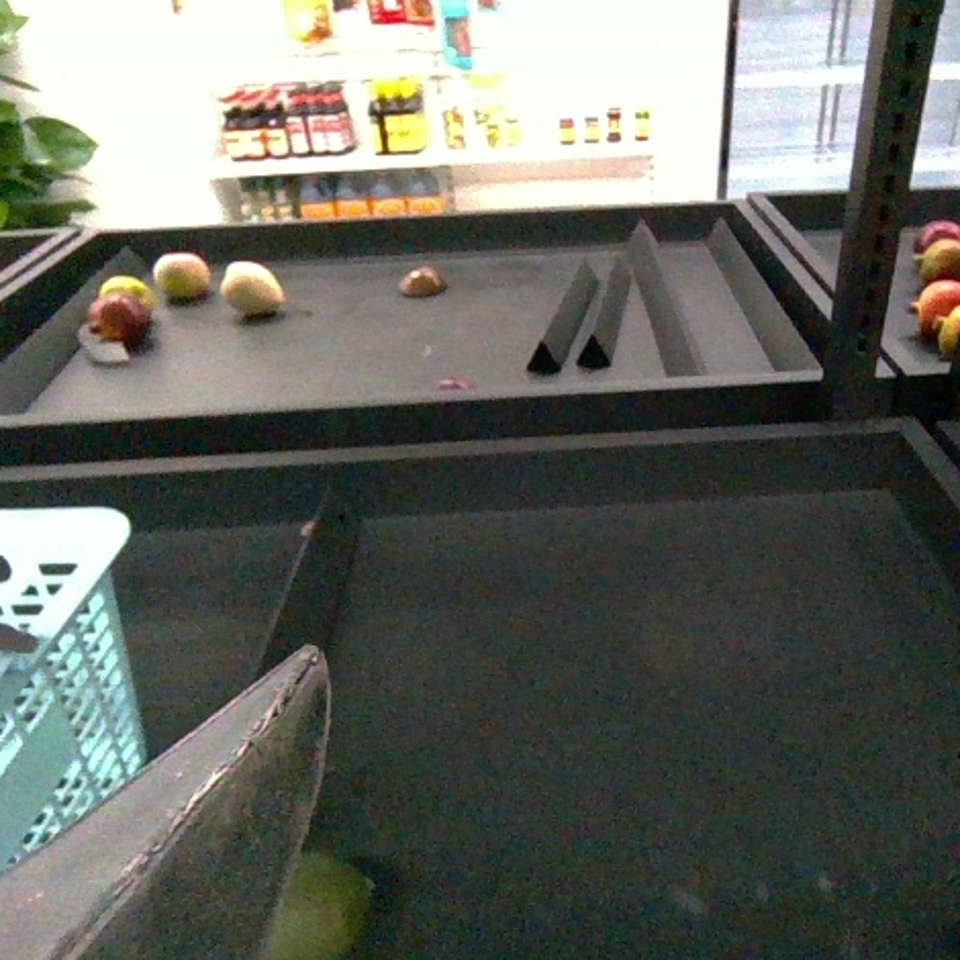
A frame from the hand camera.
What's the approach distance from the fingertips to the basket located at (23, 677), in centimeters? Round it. 21 centimeters
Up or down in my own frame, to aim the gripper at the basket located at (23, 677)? down
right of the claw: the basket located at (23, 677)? no
